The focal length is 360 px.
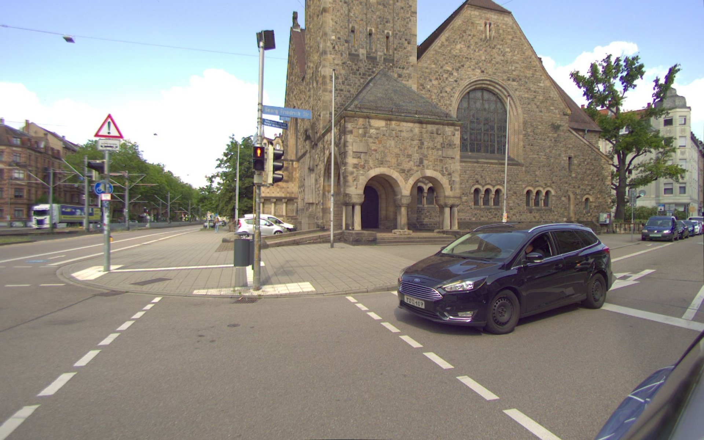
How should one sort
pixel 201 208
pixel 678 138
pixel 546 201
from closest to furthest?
1. pixel 546 201
2. pixel 201 208
3. pixel 678 138

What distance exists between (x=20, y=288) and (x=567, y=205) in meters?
36.4

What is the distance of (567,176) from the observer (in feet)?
106

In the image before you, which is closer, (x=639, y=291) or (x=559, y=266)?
(x=559, y=266)

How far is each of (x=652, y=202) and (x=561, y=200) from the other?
1660 inches

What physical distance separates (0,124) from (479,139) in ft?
310

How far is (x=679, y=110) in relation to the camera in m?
57.3

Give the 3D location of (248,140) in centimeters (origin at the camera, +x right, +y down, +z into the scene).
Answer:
(-1350, -983, 4948)

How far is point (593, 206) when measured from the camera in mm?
34675

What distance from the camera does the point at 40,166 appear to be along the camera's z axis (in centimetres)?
7987

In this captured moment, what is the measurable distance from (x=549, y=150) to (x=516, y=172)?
3999mm

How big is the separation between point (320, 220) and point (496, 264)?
20016 millimetres

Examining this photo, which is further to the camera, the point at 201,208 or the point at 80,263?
the point at 201,208

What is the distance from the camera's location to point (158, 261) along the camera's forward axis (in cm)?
1272

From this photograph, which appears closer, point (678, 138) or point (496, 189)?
point (496, 189)

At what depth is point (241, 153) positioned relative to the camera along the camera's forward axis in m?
46.9

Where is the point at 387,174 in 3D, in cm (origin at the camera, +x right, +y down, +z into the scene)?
(219, -217, 2003)

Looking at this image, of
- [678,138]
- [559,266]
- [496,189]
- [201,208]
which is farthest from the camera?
[678,138]

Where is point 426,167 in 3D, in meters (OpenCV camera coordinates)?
(4.47, -2.63, 20.43)

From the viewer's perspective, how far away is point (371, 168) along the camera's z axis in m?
19.5

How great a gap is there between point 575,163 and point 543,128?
546cm

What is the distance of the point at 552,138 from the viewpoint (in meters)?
31.9

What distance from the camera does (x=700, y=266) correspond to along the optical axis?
11624 millimetres
